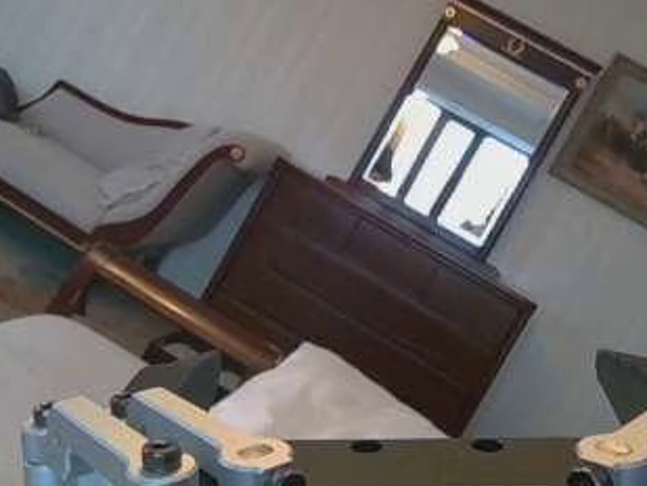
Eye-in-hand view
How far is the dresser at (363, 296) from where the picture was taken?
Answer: Approximately 3.3 meters.
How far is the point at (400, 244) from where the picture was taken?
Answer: Approximately 3.2 meters.
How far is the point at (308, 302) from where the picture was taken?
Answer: Approximately 3.3 meters.
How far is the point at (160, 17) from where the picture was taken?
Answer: Approximately 3.8 meters.
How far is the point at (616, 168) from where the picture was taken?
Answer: Approximately 3.5 meters.
